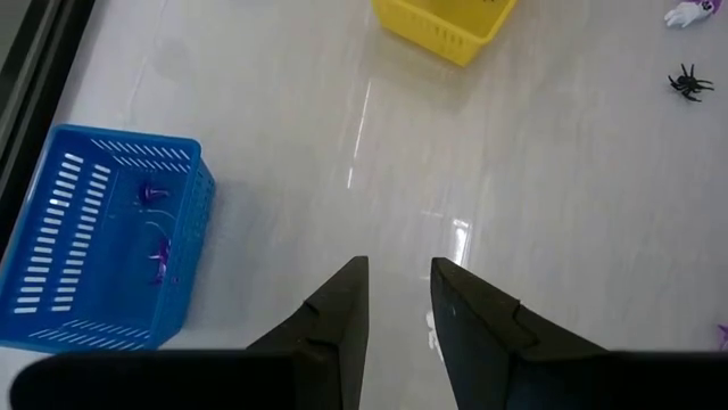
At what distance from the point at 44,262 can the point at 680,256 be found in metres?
0.47

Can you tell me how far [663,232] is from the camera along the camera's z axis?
0.29 metres

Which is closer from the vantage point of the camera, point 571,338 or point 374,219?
point 571,338

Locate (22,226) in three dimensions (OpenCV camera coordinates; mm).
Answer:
(-234, 12, 247)

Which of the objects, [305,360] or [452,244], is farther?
[452,244]

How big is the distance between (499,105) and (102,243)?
349 millimetres

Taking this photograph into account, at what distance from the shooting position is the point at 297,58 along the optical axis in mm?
330

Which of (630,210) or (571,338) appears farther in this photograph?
(630,210)

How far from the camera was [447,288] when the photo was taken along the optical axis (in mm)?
88

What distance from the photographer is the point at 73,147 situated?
0.27 meters

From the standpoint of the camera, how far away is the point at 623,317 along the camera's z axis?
0.900ft

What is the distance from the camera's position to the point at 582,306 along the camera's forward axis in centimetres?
27.7

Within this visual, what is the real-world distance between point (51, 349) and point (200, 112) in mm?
204

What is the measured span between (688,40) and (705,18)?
0.086 feet

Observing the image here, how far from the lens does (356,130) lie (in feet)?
1.03

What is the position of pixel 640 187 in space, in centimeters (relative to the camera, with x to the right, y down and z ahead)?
(22.1, -1.7, 29.4)

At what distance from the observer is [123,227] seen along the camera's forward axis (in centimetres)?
30.2

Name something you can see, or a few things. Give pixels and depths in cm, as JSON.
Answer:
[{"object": "blue basket", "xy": [102, 232], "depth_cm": 30.0}]
